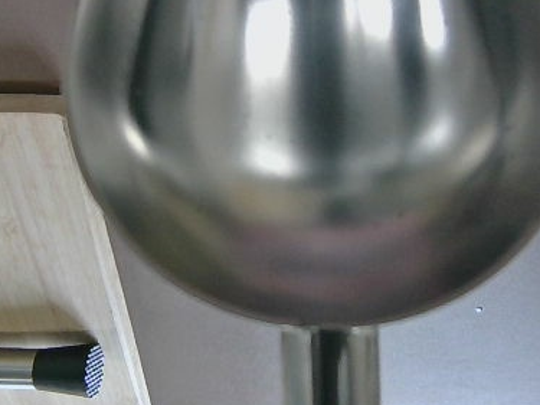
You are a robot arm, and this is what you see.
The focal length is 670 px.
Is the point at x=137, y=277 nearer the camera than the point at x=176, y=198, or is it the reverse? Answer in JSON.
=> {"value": "point at x=176, y=198"}
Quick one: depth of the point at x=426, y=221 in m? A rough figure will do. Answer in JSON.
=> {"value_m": 0.12}
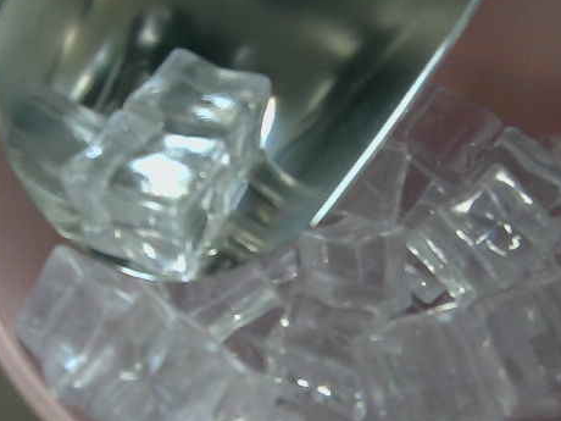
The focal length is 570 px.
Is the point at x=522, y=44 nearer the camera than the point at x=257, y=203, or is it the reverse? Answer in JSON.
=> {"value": "point at x=257, y=203"}
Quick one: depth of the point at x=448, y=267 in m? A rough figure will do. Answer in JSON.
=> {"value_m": 0.19}
